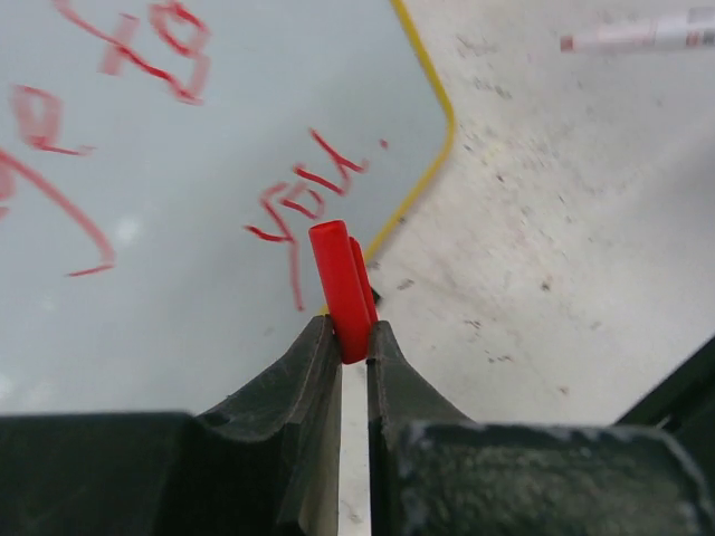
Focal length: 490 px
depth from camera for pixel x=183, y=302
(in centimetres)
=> approximately 23.2 centimetres
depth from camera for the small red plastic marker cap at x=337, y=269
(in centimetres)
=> approximately 13.6 centimetres
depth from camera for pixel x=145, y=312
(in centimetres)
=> approximately 22.0 centimetres
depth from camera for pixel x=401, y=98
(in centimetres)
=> approximately 27.1 centimetres
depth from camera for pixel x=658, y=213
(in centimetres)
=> approximately 33.7 centimetres
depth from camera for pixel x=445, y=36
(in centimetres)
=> approximately 35.6 centimetres
